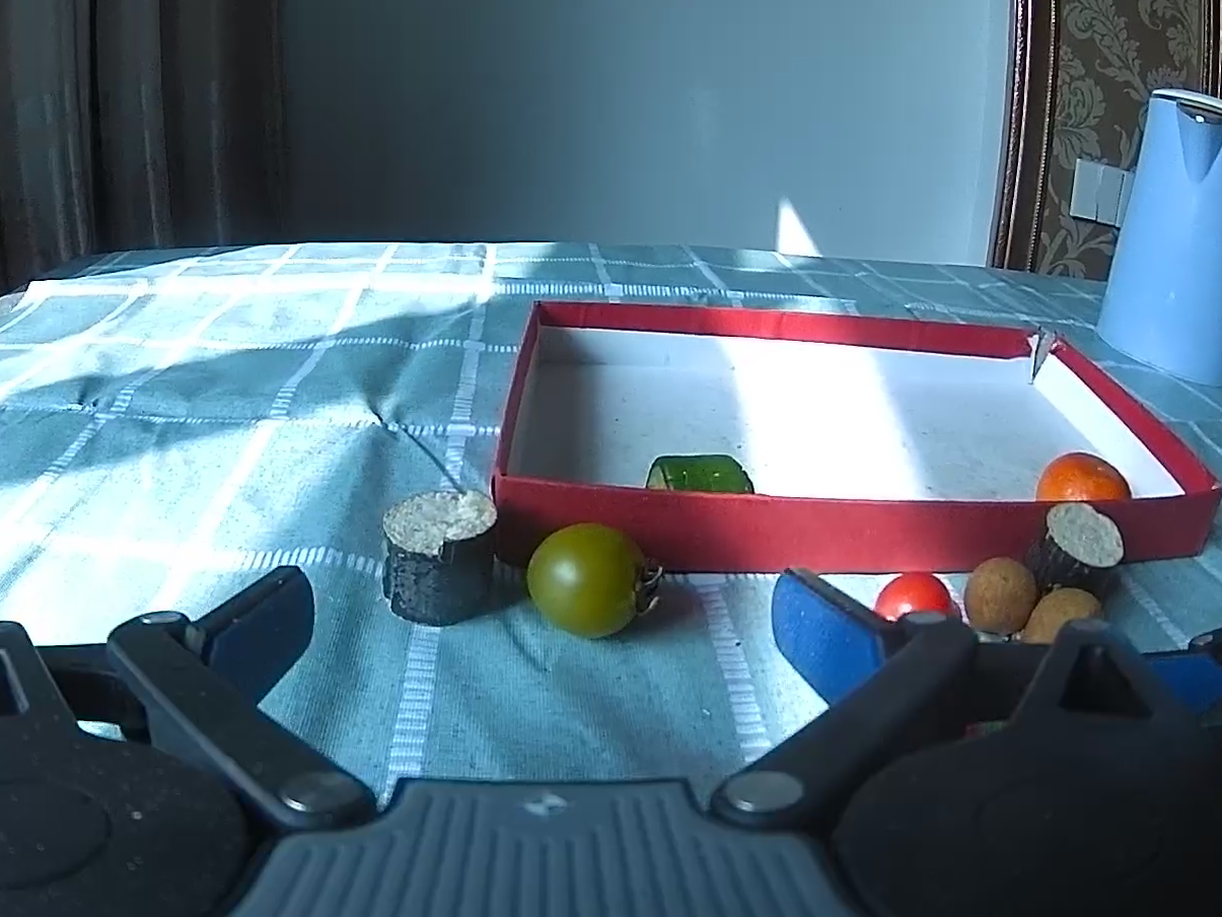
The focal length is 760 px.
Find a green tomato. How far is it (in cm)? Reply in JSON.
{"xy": [590, 579], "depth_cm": 20.8}
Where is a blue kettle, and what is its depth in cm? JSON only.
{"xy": [1181, 286], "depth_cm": 43.7}
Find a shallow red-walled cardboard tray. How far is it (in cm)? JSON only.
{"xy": [679, 528], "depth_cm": 23.7}
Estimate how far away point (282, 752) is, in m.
0.066
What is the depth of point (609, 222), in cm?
120.7
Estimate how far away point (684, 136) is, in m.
1.128
